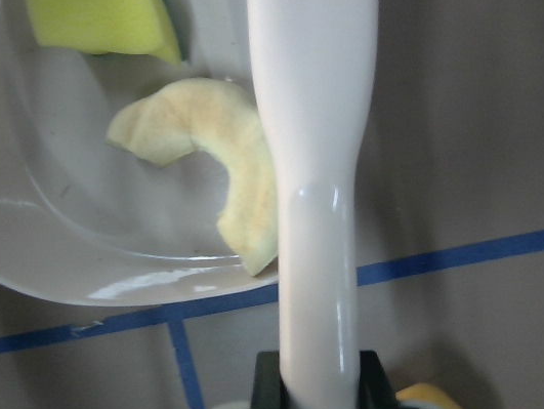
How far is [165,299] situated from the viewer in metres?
0.25

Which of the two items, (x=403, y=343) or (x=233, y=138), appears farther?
(x=403, y=343)

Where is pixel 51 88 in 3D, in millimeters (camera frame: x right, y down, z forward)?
(-120, -63, 262)

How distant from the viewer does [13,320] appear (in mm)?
290

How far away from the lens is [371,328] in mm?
247

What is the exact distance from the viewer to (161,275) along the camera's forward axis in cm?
25.8

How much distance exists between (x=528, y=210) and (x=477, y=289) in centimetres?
4.5

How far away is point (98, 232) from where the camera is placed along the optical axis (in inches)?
10.52

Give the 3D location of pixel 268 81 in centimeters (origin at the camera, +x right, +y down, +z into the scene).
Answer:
(-0.1, -3.7, 14.6)

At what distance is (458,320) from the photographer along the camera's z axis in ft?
0.78

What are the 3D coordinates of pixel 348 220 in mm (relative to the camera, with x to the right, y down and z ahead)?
(23, 5, 143)

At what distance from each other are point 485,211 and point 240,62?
0.459 ft

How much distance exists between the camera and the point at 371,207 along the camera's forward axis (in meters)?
0.24

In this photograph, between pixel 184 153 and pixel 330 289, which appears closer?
pixel 330 289

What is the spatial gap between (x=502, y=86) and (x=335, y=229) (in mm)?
132

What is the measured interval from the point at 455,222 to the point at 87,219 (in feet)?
0.64

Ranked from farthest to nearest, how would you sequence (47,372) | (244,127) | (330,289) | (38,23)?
(47,372)
(38,23)
(244,127)
(330,289)

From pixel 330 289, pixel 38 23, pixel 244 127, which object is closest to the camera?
pixel 330 289

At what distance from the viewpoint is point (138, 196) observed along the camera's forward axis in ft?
0.85

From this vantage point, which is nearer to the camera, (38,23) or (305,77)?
(305,77)

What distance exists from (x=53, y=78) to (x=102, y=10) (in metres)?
0.05

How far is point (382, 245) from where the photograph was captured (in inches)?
9.43

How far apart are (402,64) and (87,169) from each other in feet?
0.57
